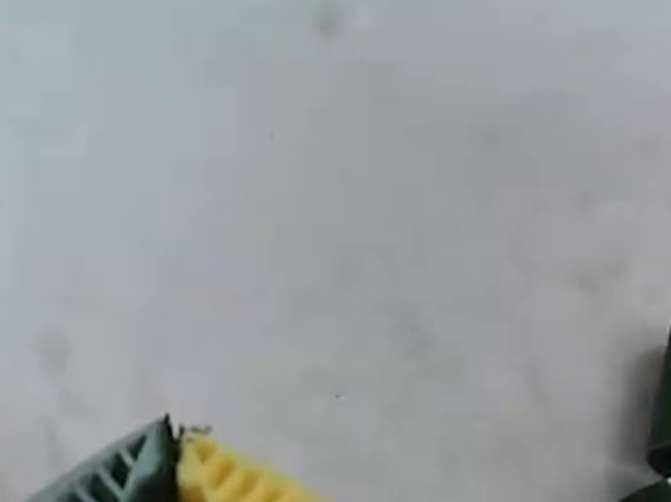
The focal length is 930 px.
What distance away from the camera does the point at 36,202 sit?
0.23 m

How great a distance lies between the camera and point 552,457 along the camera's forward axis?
197 mm

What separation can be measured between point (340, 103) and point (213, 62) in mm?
39

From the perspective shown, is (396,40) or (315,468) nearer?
(315,468)

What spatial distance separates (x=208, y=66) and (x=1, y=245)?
76 millimetres

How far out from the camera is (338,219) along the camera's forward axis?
0.749 ft

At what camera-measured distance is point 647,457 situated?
0.645 feet

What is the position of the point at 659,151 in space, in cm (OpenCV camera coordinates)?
(8.0, -2.5, 24.1)

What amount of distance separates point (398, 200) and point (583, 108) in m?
0.06

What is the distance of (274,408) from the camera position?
0.661 feet

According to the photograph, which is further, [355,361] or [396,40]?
[396,40]

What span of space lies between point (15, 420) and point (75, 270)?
4.0 centimetres

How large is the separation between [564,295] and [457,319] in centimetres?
2.5

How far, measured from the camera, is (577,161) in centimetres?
23.9

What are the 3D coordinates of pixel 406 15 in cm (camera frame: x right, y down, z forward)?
(2.0, -6.7, 26.7)

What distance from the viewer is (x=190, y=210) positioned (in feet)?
0.75

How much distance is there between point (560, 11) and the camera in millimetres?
268

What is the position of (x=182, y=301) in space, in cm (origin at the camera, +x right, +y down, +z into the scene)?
(-3.6, 1.2, 21.5)

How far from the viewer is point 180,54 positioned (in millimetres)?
259

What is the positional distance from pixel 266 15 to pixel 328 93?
3.5cm
